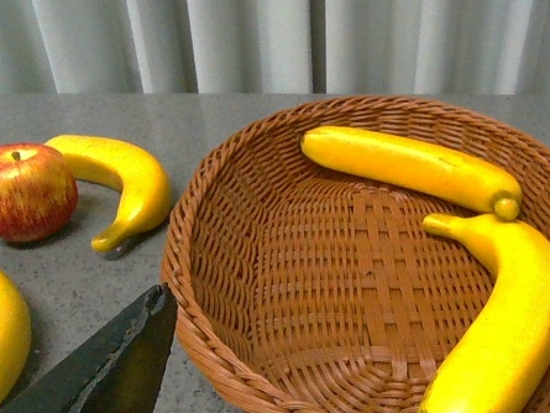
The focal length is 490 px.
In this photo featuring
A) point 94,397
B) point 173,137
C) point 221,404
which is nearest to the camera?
point 94,397

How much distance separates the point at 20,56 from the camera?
2.338ft

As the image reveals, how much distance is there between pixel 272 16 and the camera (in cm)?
61.7

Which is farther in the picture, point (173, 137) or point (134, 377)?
point (173, 137)

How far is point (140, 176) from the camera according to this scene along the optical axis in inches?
15.94

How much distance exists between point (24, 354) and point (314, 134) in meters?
0.25

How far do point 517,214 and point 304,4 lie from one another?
0.40m

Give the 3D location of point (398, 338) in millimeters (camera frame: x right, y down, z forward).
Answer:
(70, 74, 275)

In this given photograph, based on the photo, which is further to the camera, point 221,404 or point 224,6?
point 224,6

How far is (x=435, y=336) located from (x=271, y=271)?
11.2cm

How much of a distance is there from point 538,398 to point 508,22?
51.6 cm

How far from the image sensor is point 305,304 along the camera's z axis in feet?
0.99

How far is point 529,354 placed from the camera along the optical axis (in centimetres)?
21.6

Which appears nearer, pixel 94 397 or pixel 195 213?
pixel 94 397

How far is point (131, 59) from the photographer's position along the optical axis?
0.70 metres

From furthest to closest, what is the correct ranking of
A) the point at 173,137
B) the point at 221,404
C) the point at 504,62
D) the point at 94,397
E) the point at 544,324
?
the point at 504,62
the point at 173,137
the point at 221,404
the point at 544,324
the point at 94,397

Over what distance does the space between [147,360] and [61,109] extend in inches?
24.37

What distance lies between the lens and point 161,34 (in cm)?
65.2

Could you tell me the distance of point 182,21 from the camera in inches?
25.94

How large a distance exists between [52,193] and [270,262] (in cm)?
16.9

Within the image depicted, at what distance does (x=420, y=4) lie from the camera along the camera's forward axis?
591 mm

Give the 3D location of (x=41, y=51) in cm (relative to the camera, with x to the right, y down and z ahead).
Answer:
(-32.9, -22.0, 71.4)

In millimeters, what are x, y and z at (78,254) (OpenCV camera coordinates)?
(-144, 35, 379)
